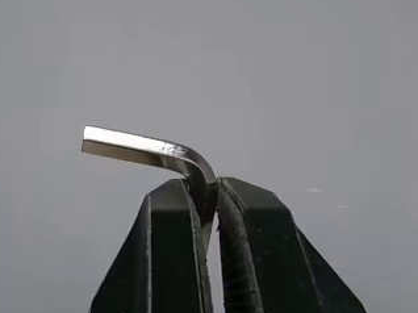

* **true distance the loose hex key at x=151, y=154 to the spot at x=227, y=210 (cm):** 1.9
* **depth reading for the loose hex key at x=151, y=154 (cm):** 9.5
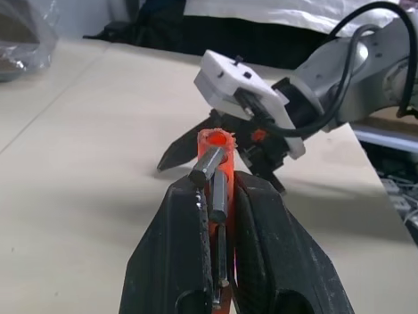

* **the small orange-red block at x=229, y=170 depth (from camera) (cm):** 9.0
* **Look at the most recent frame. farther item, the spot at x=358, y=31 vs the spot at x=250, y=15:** spot at x=250, y=15
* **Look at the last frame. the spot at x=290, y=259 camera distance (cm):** 6.5
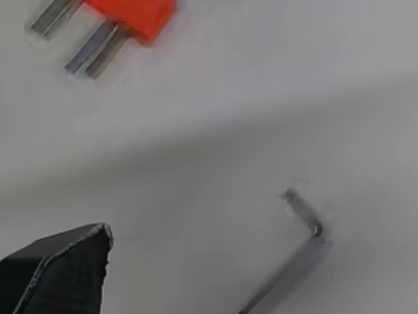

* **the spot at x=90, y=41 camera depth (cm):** 26.7
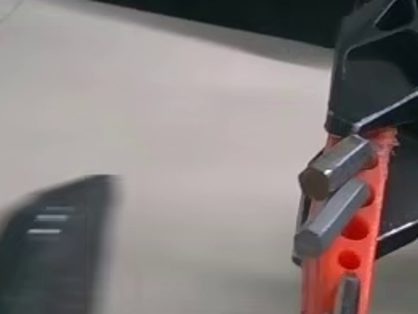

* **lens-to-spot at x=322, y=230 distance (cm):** 9.6
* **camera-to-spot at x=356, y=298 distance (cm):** 9.4
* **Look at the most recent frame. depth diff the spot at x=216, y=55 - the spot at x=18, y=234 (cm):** 53.2
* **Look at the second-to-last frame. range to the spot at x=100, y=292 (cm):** 9.6
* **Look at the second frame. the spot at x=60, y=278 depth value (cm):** 22.8
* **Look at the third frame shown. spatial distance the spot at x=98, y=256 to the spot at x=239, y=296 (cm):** 12.0
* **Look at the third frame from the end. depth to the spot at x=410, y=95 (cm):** 27.4
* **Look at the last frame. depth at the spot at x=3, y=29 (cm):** 56.8
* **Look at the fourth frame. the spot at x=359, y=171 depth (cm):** 10.2
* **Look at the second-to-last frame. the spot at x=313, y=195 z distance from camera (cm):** 24.6
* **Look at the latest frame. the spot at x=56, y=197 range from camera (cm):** 8.7
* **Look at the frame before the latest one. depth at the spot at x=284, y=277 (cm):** 21.9
